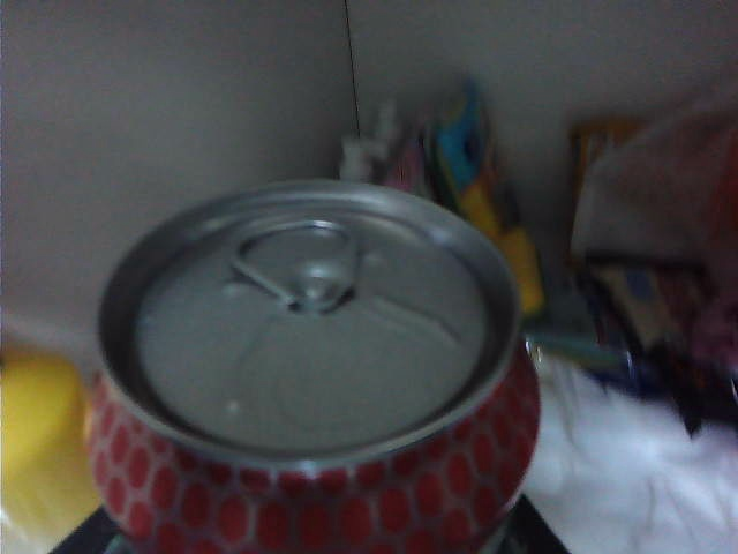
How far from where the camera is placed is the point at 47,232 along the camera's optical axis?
22.8 cm

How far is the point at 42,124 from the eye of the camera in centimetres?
22.2

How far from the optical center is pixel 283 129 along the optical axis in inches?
16.03

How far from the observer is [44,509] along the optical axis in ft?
0.571

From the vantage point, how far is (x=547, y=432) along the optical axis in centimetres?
35.9

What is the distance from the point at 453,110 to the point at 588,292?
0.204 meters

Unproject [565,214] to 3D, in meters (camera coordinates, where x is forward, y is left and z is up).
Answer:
(0.559, -0.202, 0.065)

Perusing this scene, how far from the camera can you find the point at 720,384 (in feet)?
1.225

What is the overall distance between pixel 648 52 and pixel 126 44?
16.42 inches

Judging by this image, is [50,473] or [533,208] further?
[533,208]

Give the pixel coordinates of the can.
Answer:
(310,381)

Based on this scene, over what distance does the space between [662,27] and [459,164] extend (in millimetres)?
202

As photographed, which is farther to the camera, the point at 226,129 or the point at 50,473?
the point at 226,129

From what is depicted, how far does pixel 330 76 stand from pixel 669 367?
368 millimetres

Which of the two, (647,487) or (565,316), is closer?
(647,487)

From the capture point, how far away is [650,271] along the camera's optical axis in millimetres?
493

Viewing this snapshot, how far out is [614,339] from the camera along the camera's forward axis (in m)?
0.391

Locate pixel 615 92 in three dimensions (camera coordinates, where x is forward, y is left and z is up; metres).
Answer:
(0.483, -0.220, 0.167)
